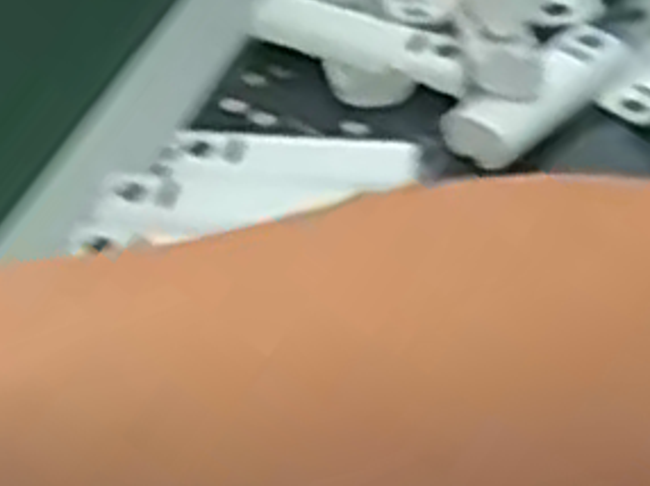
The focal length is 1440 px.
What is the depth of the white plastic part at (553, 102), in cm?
64.5
